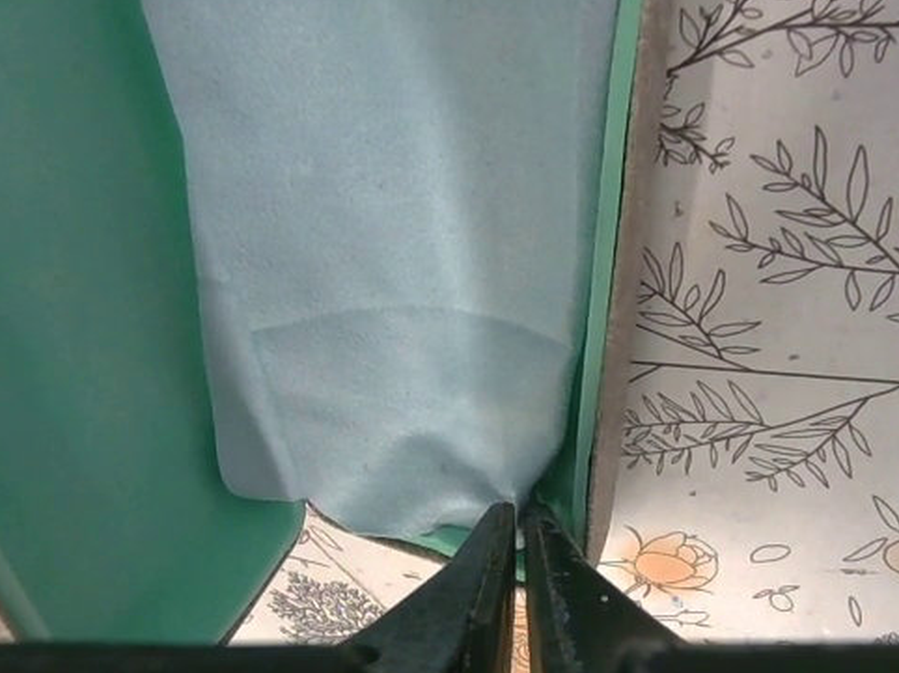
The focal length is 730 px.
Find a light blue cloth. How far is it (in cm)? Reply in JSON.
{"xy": [394, 131], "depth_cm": 11.0}
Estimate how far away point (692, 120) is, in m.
0.107
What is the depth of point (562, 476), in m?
0.138
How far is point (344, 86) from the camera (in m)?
0.108
